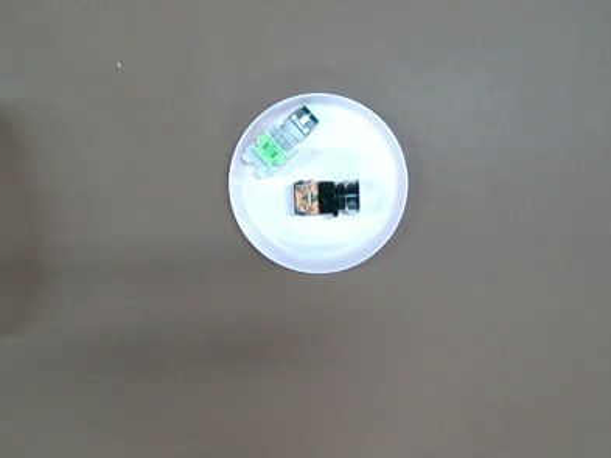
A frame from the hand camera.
Question: I want to know how far the pink plate at pixel 338,247 is from the camera.
Answer: Around 64.2 centimeters

Question: how far between the point at 372,166 and the pink plate at pixel 338,247
Answer: Around 9.2 centimeters

Question: the depth at the point at 412,272?
Answer: Around 64.5 centimeters

Question: the depth at the point at 576,79?
Answer: Around 61.7 centimeters

Question: Tell me the distance from the viewpoint to the point at 372,166.
Answer: Around 63.2 centimeters

Question: distance camera the point at 168,174
Answer: Around 64.6 centimeters

Question: What's the spatial distance between the point at 473,67 and the point at 412,272?
Answer: Around 22.2 centimeters

